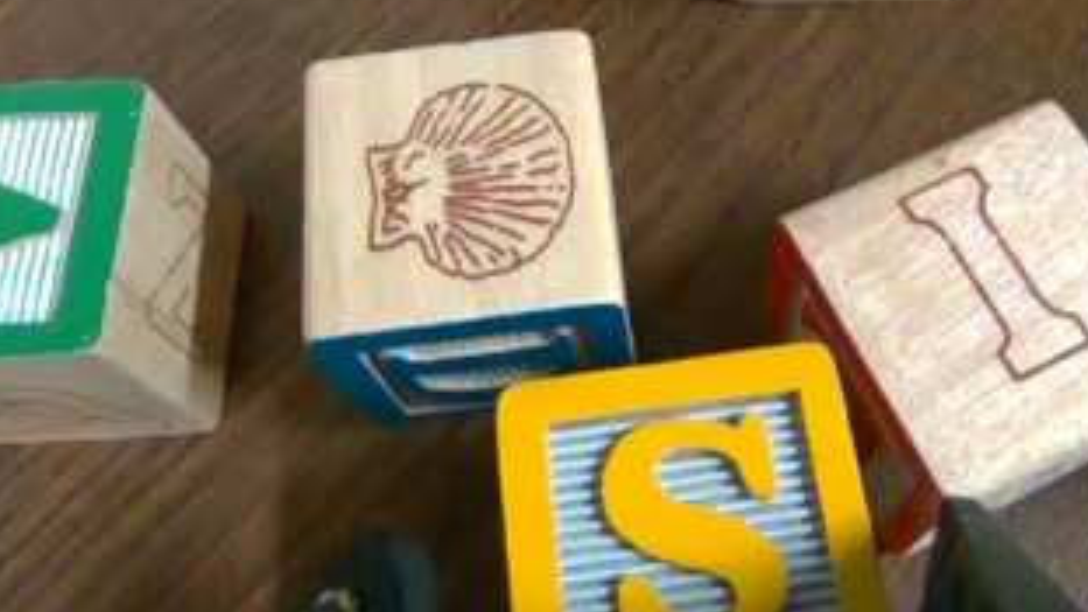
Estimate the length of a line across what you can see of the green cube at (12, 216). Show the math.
Physical size ≈ 4.0 cm
Edge pixels: (12, 85), (12, 442)
Apparent size = 442 − 85 = 357 px
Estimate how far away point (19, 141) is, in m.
0.114
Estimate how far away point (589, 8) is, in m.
0.155
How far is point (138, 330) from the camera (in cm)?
11.3
